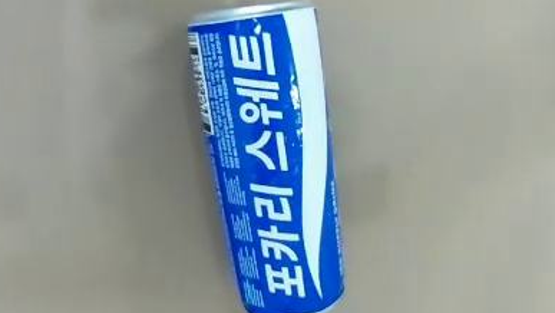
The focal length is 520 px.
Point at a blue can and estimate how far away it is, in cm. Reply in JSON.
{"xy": [255, 55], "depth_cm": 18.3}
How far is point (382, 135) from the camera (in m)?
0.263
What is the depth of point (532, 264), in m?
0.323
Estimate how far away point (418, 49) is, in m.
0.253
